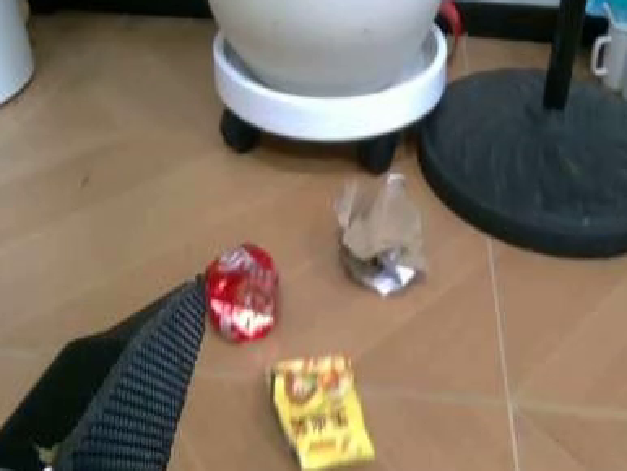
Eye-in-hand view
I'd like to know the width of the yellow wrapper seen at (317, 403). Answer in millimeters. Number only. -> 82
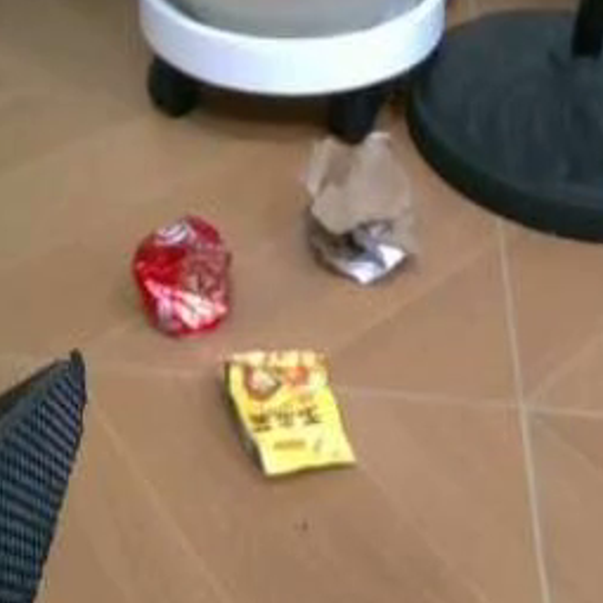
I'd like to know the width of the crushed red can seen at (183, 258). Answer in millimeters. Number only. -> 84
